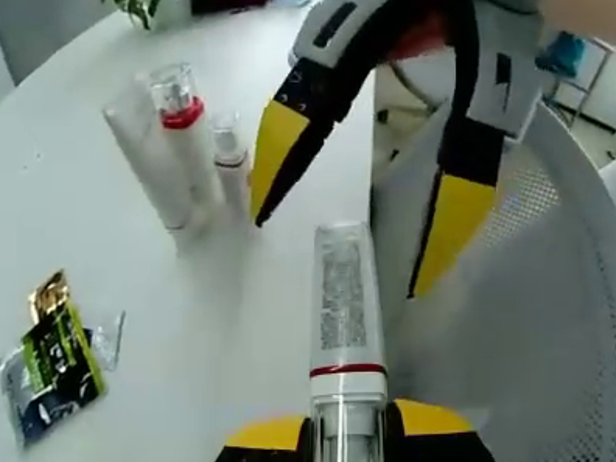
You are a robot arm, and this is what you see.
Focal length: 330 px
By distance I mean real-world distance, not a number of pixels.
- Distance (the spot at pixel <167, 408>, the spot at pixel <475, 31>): 33.5 centimetres
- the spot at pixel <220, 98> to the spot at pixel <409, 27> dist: 45.1 centimetres
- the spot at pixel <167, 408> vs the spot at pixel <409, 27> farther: the spot at pixel <167, 408>
